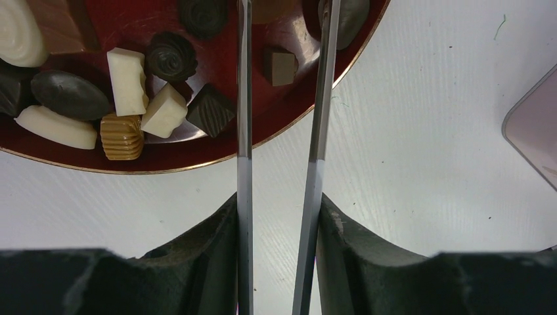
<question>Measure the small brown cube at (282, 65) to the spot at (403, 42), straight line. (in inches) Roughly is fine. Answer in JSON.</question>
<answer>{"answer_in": 4}</answer>
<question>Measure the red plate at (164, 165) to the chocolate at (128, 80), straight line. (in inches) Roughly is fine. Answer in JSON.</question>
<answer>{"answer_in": 2}</answer>
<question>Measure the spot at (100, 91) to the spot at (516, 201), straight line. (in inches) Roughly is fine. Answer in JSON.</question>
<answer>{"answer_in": 16}</answer>
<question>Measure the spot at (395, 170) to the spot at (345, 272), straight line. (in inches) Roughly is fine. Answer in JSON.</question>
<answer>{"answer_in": 8}</answer>
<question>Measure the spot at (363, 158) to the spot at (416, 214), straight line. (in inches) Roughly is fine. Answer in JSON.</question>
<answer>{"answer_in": 4}</answer>
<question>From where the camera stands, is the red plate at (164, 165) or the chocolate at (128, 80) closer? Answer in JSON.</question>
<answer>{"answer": "chocolate"}</answer>
